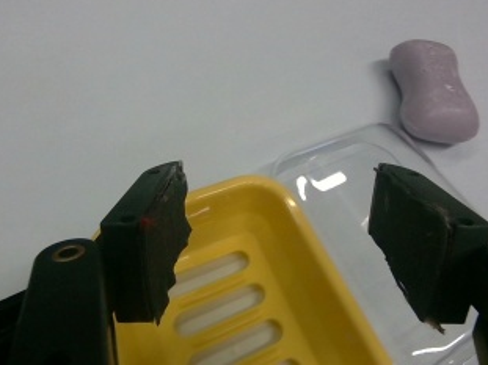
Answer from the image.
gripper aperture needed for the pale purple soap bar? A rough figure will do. 4 cm
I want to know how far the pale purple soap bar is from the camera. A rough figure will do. 21 cm
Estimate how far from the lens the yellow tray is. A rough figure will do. 16 cm
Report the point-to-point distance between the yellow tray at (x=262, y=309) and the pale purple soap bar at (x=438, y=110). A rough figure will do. 16 cm
